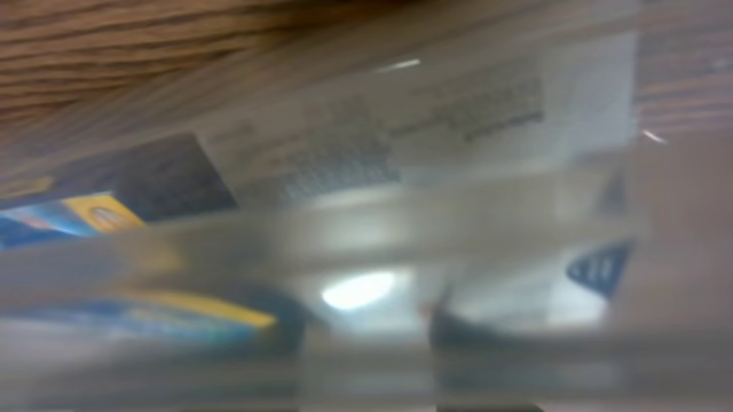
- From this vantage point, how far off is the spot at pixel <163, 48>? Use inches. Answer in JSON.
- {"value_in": 4.3}
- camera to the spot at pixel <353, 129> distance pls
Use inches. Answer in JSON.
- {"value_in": 4.8}
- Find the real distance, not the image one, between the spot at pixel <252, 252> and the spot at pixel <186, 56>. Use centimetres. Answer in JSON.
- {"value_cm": 8.1}
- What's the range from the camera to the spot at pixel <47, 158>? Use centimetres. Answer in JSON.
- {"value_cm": 13.9}
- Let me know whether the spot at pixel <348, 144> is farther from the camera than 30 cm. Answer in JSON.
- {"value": false}
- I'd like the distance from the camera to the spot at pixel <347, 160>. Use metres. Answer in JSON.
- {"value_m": 0.130}
